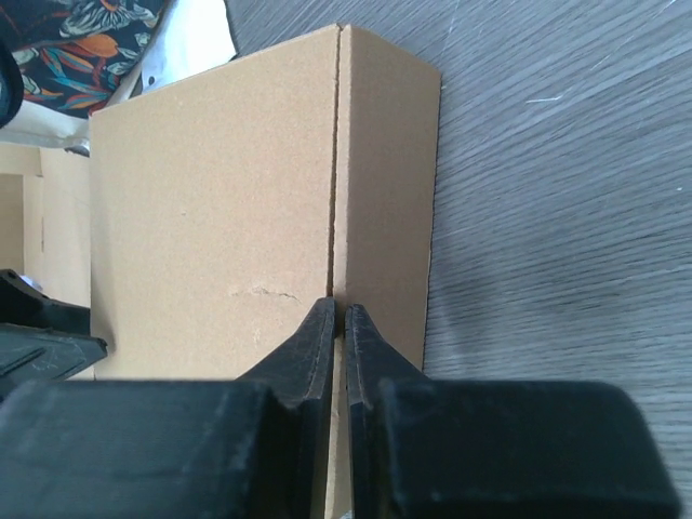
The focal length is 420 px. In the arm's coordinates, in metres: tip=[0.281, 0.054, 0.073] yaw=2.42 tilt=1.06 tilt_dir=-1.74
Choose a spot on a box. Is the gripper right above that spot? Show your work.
Box: pixel (263, 186)
Going straight down, the gripper lands at: (392, 301)
Gap right in the picture ~ -0.040 m
Gap up in the picture ~ 0.046 m
Picture right, in the arm's axes = (cos(yaw), sin(yaw)) = (cos(2.42), sin(2.42)) = (-0.751, 0.661)
Picture up, in the arm's axes = (-sin(yaw), cos(yaw)) = (-0.661, -0.751)
Move = gap right * picture right + gap up * picture up = -0.040 * (-0.751, 0.661) + 0.046 * (-0.661, -0.751) = (0.000, -0.061) m
New position = tip + move = (0.281, 0.054) + (0.000, -0.061) = (0.281, -0.007) m
Distance to move = sqrt(0.000**2 + (-0.061)**2) = 0.061 m
Lined up (within 0.02 m)? 0.061 >= 0.02, so no
